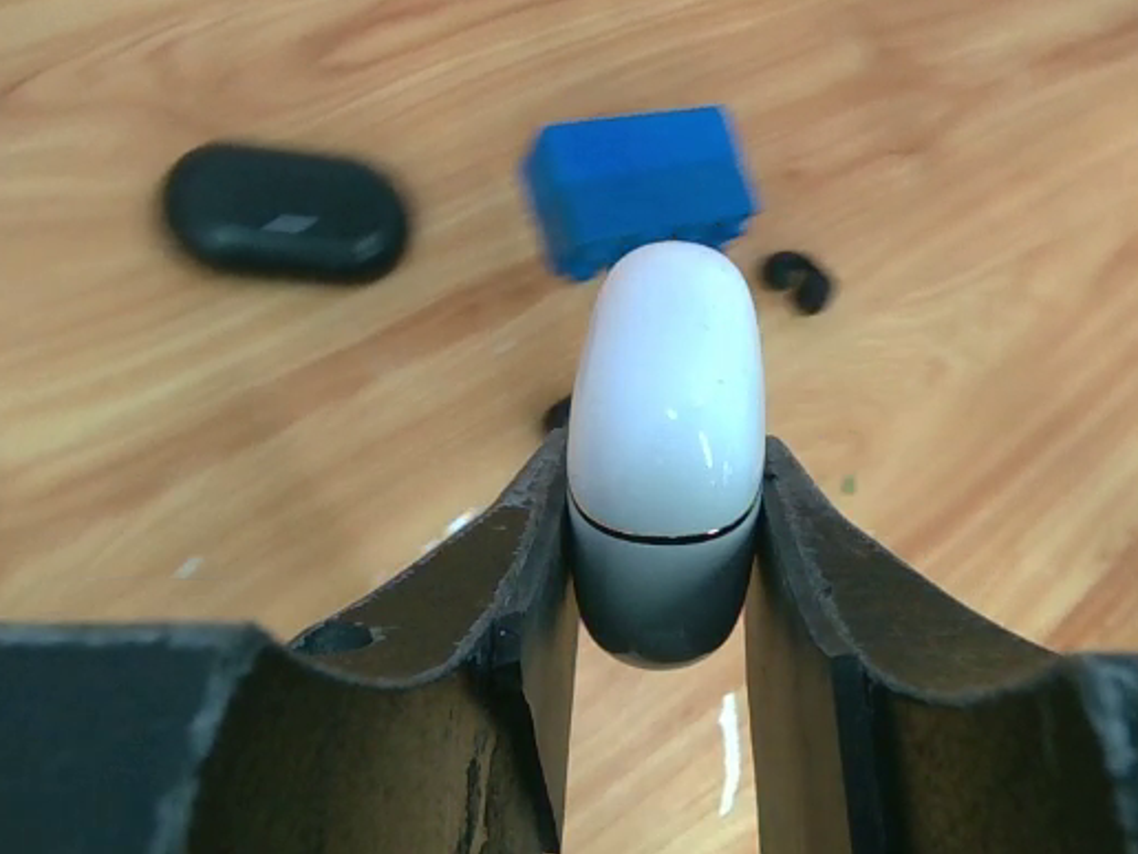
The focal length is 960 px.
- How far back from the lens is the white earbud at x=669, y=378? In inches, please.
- About 4.3 inches
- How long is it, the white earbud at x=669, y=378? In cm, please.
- About 5.2 centimeters
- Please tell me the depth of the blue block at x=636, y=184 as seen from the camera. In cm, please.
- About 29.2 centimeters
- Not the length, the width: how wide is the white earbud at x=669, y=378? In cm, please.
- About 2.3 centimeters
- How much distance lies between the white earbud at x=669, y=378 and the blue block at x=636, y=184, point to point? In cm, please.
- About 18.9 centimeters
